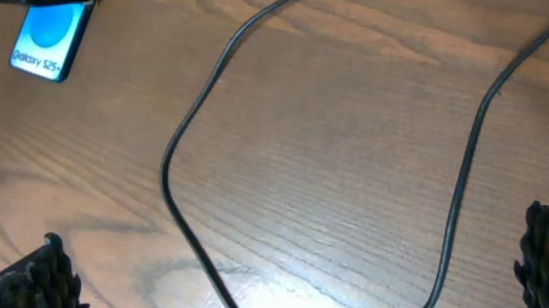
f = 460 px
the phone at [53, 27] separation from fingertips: 16.5 inches
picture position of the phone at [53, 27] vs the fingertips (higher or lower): higher
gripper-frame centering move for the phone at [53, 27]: left: 8.7 inches, down: 1.9 inches
